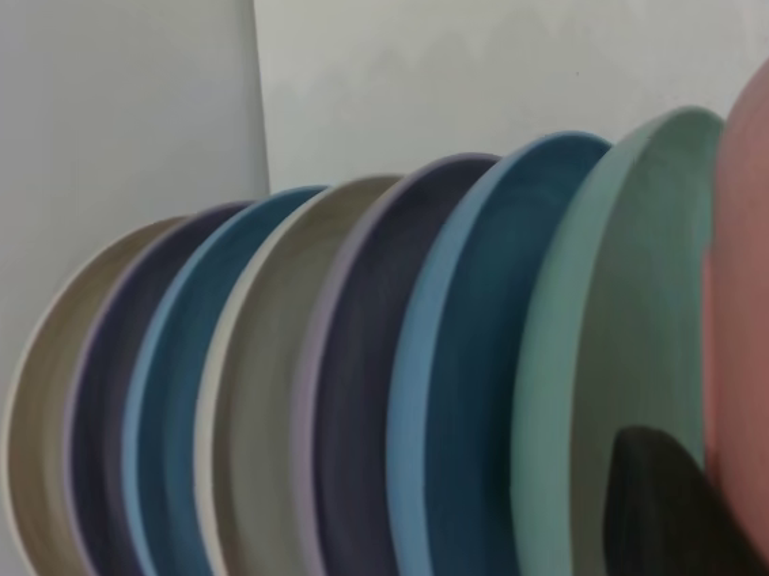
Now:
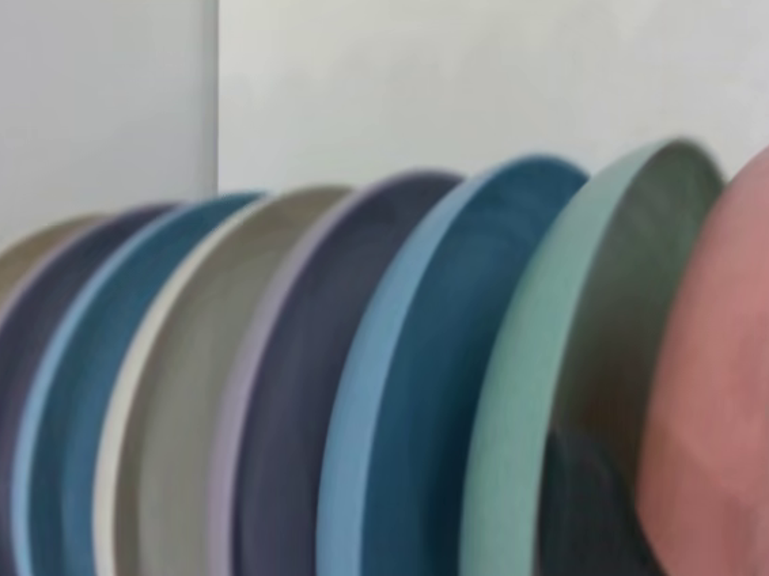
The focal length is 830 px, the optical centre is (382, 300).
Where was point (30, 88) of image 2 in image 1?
[97, 113]
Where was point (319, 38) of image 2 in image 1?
[351, 38]
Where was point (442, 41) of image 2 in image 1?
[465, 30]
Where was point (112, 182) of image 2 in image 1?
[176, 191]
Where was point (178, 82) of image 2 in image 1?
[226, 92]
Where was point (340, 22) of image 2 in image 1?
[369, 21]
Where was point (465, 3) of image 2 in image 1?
out of view
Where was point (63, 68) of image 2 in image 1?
[123, 92]
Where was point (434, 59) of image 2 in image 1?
[459, 47]
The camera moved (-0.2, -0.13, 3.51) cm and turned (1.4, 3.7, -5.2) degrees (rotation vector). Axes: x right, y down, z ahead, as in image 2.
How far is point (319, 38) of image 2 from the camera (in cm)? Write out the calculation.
Match in image 1: (351, 38)
Lens distortion: small
Without the rotation = (351, 38) rotated by (-1.4, -3.7, 5.2) degrees = (321, 55)
Disparity in y = 55 - 38 = 17 px
Pixels from centre = 55 - 300 = -245 px
Depth = (focal length · move down - pixels from centre · move ahead) / disparity = (830 · (-0.13) - (-245) · 3.51) / 17 = (-107.9 - (-859.95)) / 17 = 752.05 / 17 = 44.2 cm
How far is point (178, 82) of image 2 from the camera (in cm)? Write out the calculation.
Match in image 1: (226, 92)
Lens distortion: small
Without the rotation = (226, 92) rotated by (-1.4, -3.7, 5.2) degrees = (190, 95)
Disparity in y = 95 - 82 = 13 px
Pixels from centre = 95 - 300 = -205 px
Depth = (focal length · move down - pixels from centre · move ahead) / disparity = (830 · (-0.13) - (-205) · 3.51) / 13 = (-107.9 - (-719.55)) / 13 = 611.65 / 13 = 47.0 cm
